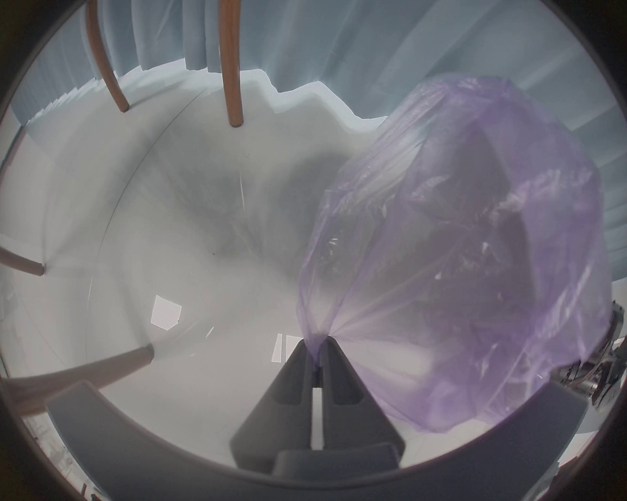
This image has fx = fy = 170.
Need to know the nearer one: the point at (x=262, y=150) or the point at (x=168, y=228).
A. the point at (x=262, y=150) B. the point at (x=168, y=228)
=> B.
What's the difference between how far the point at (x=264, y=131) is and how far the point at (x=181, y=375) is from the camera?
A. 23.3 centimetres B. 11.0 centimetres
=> B.
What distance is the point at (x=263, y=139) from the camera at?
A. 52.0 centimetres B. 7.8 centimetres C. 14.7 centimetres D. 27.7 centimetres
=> D.
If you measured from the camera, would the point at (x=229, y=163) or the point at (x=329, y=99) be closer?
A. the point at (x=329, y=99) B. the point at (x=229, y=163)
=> B.
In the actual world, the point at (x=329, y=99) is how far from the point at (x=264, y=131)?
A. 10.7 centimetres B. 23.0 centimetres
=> B.
